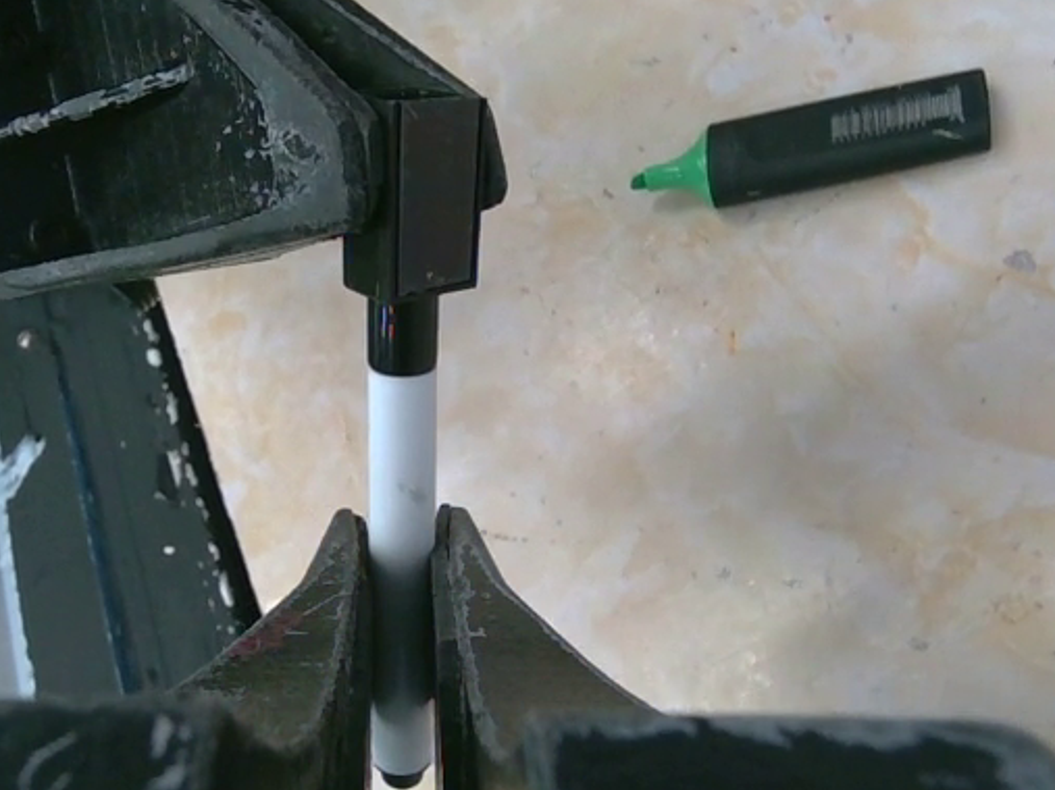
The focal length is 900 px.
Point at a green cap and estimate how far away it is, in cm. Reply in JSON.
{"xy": [679, 173], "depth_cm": 27.5}
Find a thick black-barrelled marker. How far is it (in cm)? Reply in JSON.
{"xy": [814, 146], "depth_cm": 25.3}
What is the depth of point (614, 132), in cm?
31.0
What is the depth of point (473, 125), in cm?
10.2
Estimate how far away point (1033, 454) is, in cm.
21.6
